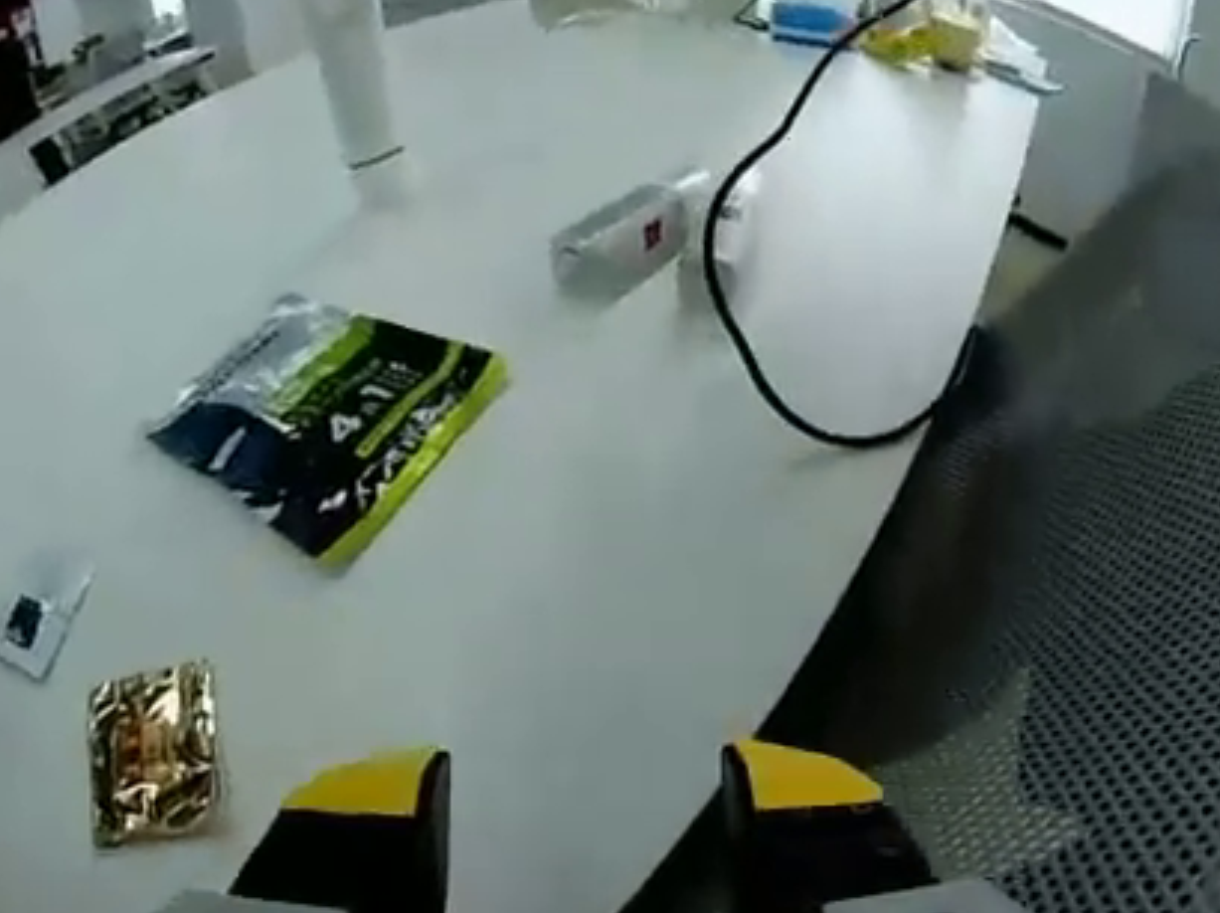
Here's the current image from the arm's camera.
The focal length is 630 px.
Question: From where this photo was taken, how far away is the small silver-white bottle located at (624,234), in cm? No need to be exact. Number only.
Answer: 30

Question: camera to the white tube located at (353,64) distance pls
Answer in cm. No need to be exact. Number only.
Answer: 32

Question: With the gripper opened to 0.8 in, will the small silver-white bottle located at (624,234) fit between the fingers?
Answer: no

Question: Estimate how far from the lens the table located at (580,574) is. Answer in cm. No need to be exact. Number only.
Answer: 20

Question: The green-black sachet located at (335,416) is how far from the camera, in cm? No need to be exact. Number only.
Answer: 26

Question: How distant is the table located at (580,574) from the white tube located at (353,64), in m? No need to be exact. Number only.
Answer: 0.34

